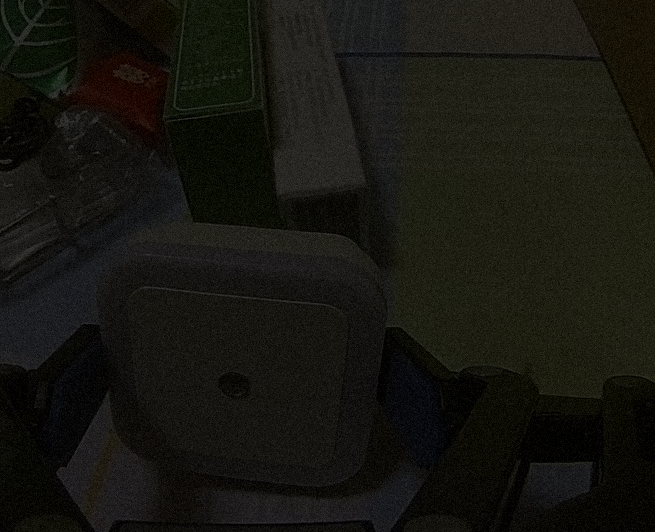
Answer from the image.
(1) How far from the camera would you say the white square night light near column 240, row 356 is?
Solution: 0.125 m
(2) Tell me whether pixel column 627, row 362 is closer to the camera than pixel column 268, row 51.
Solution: yes
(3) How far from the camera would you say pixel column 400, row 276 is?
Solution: 0.220 m
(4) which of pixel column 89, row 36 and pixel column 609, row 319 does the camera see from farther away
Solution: pixel column 89, row 36
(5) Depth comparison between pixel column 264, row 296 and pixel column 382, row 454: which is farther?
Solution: pixel column 382, row 454
